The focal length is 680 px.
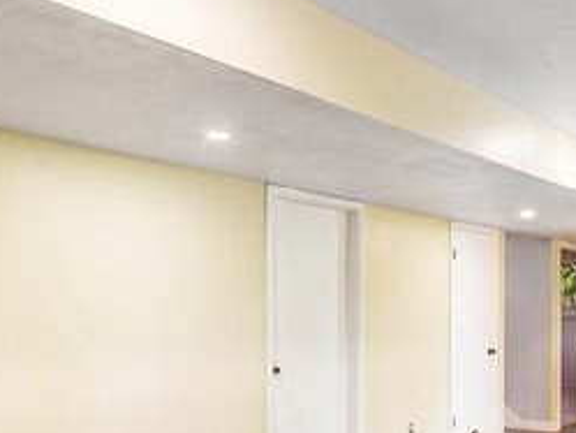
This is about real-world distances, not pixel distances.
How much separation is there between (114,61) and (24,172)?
56.3 inches

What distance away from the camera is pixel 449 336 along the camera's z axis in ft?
19.8

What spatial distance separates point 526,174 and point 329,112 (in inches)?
61.1

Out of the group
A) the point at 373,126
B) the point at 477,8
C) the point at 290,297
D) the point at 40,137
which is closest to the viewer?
the point at 477,8

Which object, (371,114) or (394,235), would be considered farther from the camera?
(394,235)

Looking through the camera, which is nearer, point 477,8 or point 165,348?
point 477,8

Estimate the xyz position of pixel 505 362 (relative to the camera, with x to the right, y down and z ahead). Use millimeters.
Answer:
(2415, 1616, 7212)

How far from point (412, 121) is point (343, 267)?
242cm

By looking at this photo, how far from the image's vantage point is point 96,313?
384 centimetres

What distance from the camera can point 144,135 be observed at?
353cm

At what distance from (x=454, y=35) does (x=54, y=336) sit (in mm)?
2420

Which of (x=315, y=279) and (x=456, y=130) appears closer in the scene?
(x=456, y=130)

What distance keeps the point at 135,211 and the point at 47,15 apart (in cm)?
200

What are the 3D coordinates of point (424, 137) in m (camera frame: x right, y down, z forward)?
(0.63, -0.35, 3.12)

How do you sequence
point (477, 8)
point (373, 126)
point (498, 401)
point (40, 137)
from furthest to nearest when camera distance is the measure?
1. point (498, 401)
2. point (40, 137)
3. point (373, 126)
4. point (477, 8)

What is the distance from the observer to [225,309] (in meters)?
4.39

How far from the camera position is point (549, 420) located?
7.04 metres

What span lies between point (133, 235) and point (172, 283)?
0.36 metres

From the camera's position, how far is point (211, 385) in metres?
4.27

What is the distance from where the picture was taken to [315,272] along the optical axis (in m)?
5.08

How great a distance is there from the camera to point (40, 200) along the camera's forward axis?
12.2 feet

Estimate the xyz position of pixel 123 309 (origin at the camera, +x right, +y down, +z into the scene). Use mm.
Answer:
(-861, 523, 3947)

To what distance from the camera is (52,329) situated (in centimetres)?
367
